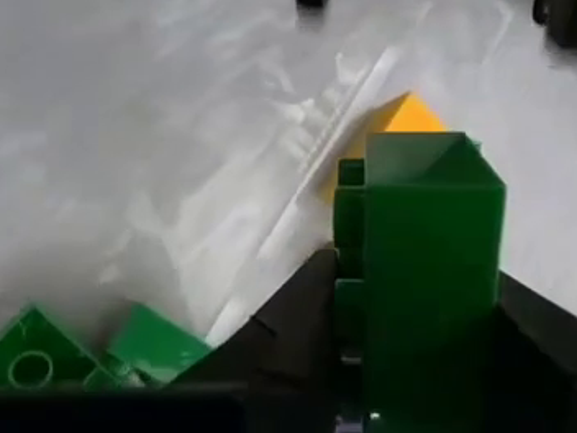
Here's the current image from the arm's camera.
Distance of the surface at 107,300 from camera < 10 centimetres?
No.
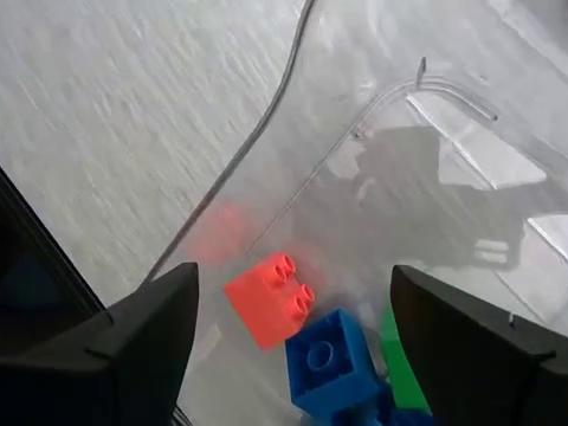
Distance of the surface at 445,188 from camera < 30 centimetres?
Yes.
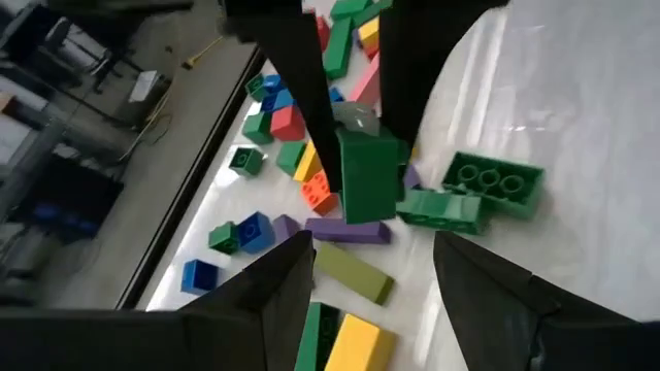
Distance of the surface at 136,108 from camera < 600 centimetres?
Yes.
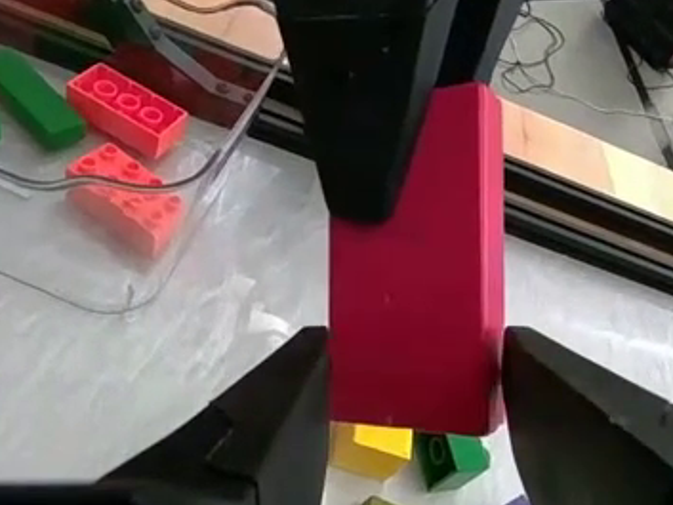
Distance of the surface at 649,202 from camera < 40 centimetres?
No.
